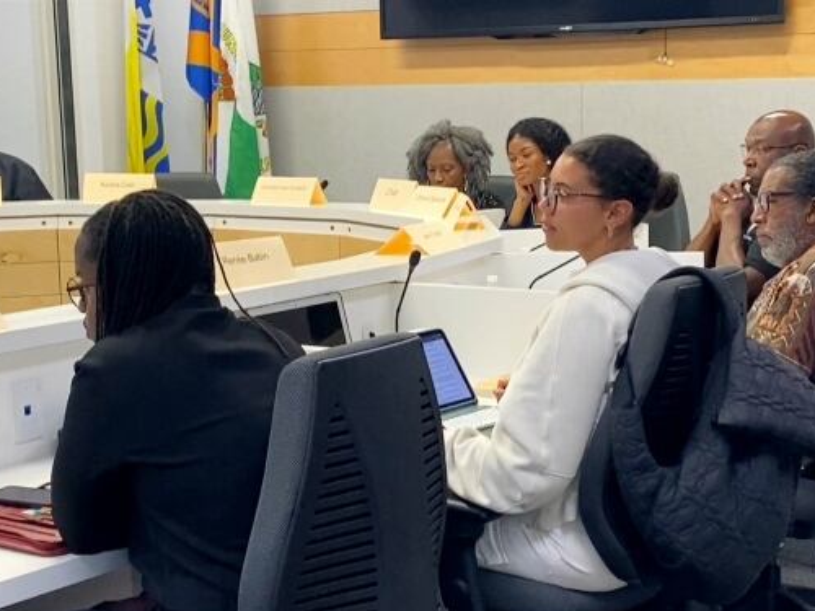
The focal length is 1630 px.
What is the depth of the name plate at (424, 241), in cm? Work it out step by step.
Endpoints: (379, 247), (462, 238)
Real size ≈ 20.3 cm
Size in pixels = sqrt((462 - 379)^2 + (247 - 238)^2) = 83 px
Distance from the camera = focal length * real size / size in pixels = 1630 * 20.3 / 83 = 398.7 cm
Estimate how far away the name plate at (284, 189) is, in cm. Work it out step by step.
Endpoints: (250, 196), (327, 198)
Real size ≈ 23.5 cm
Size in pixels = sqrt((327 - 250)^2 + (198 - 196)^2) = 77 px
Distance from the camera = focal length * real size / size in pixels = 1630 * 23.5 / 77 = 497.5 cm
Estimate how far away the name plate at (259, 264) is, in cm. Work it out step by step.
Endpoints: (218, 275), (294, 267)
Real size ≈ 15.1 cm
Size in pixels = sqrt((294 - 218)^2 + (275 - 267)^2) = 76 px
Distance from the camera = focal length * real size / size in pixels = 1630 * 15.1 / 76 = 323.9 cm
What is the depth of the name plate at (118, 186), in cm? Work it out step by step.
Endpoints: (81, 188), (156, 188)
Real size ≈ 24.5 cm
Size in pixels = 156 - 81 = 75 px
Distance from the camera = focal length * real size / size in pixels = 1630 * 24.5 / 75 = 532.5 cm
